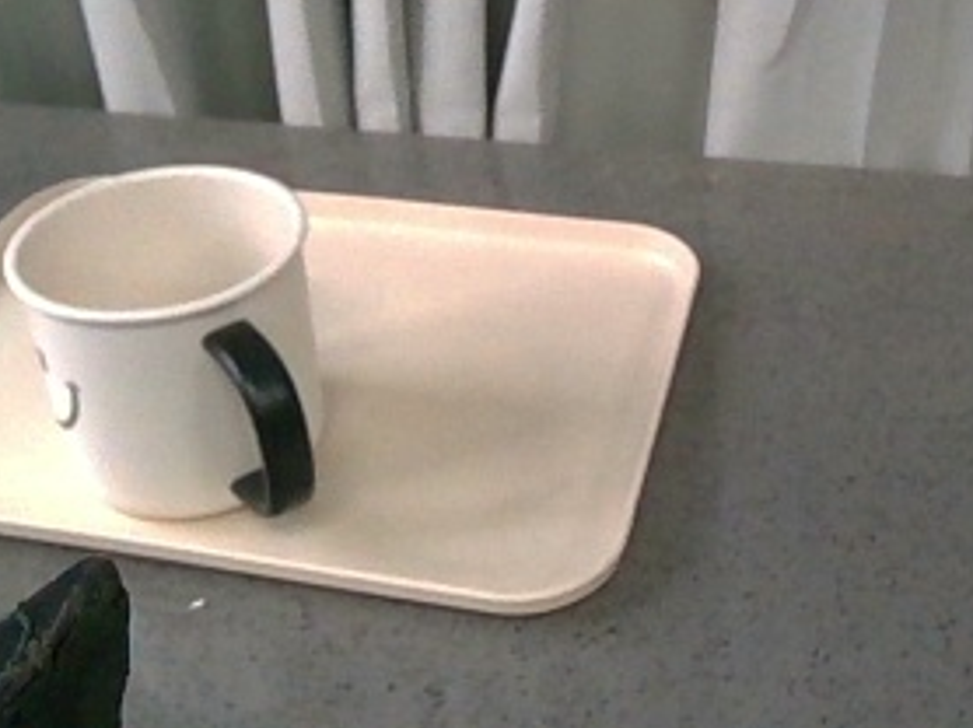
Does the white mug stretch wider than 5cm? yep
